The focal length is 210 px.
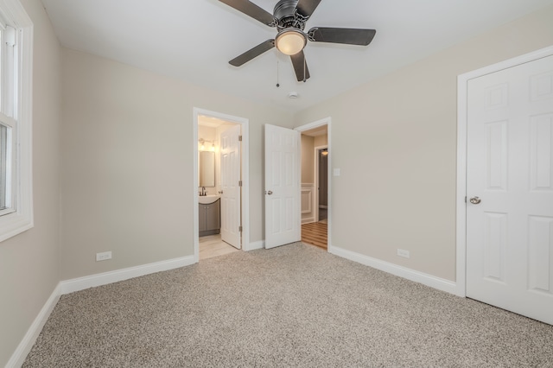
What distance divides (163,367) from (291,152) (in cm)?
323

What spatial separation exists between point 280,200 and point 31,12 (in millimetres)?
3230

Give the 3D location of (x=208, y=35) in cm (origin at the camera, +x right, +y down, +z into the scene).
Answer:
(-63, -138, 201)

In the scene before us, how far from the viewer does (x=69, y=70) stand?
2.21 metres

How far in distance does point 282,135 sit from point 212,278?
248 centimetres

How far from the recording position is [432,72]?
2.29 metres

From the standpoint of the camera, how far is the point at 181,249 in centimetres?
288

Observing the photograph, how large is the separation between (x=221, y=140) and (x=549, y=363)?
436cm

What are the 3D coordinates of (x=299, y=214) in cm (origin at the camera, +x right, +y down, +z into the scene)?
(43, 57, 402)

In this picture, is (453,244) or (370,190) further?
(370,190)

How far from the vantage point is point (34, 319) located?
1.51 meters

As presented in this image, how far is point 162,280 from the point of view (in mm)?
2445

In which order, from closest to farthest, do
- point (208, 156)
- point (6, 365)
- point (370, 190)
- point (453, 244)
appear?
point (6, 365) → point (453, 244) → point (370, 190) → point (208, 156)

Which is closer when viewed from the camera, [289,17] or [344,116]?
[289,17]

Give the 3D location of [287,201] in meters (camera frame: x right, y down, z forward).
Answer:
(0.19, 0.32, 3.84)

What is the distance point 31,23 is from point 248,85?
202 cm

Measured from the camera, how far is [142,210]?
8.53 ft

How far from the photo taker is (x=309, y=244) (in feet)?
12.6

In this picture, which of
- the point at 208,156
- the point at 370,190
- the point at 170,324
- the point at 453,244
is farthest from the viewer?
the point at 208,156

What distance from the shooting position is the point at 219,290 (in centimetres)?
221

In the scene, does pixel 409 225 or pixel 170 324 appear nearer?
pixel 170 324

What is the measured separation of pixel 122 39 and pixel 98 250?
2.17 metres

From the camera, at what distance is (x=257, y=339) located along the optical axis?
1513 mm
